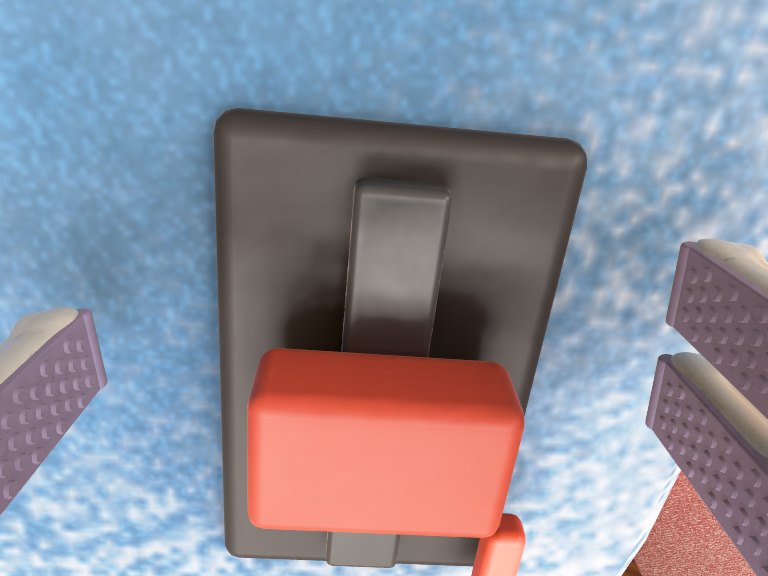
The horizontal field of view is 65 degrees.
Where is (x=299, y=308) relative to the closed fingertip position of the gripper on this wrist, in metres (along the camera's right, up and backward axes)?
(-0.019, 0.007, -0.009)

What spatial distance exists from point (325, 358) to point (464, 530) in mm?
48

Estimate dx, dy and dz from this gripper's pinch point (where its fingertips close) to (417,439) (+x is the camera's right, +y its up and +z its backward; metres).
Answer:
(0.007, -0.019, 0.010)

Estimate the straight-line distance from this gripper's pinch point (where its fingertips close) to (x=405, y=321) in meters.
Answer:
0.007

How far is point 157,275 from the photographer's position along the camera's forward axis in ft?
0.463

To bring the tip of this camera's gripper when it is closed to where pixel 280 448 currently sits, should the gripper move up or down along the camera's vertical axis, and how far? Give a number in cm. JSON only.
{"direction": "down", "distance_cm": 2.0}

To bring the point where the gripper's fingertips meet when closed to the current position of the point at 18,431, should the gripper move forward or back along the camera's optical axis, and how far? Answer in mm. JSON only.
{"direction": "back", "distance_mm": 29}

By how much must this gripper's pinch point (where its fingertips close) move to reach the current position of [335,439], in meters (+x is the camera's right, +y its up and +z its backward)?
(-0.009, -0.018, 0.011)

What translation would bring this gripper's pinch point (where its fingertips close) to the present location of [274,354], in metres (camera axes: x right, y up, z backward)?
(-0.023, -0.003, 0.001)

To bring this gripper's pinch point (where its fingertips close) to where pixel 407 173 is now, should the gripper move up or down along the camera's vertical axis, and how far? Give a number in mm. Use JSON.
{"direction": "up", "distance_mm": 35}

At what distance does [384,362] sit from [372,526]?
35 millimetres

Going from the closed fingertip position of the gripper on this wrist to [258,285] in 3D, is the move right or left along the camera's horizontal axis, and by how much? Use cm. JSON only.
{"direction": "left", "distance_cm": 2.8}

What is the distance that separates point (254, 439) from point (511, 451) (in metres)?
0.051

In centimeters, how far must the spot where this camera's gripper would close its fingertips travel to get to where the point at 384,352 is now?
0.7

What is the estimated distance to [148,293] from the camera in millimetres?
143

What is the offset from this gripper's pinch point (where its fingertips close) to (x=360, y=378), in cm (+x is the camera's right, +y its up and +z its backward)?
(-0.4, -0.7, 0.6)

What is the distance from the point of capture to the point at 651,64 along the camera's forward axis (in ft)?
0.406

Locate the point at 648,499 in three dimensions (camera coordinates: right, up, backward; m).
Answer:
(0.078, -0.063, -0.179)

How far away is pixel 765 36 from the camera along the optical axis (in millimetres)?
122

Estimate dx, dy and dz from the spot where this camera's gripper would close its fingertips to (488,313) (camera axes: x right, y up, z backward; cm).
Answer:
(2.5, 0.5, -1.2)
